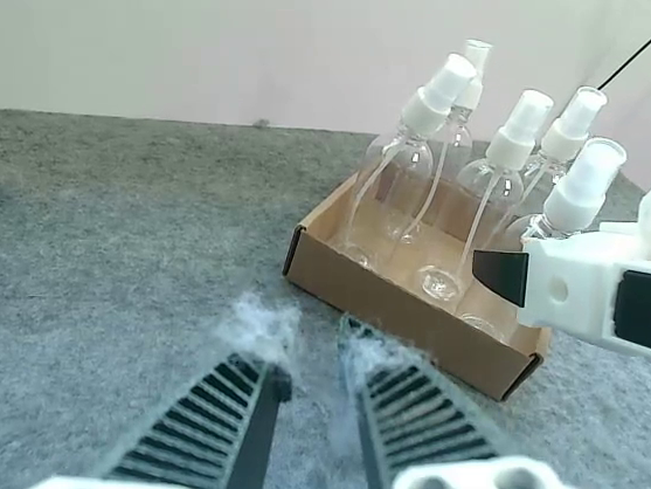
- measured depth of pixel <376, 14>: 18.7 inches
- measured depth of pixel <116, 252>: 12.1 inches
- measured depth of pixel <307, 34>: 18.1 inches
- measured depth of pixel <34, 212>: 12.3 inches
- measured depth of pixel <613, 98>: 26.0 inches
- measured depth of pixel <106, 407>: 9.0 inches
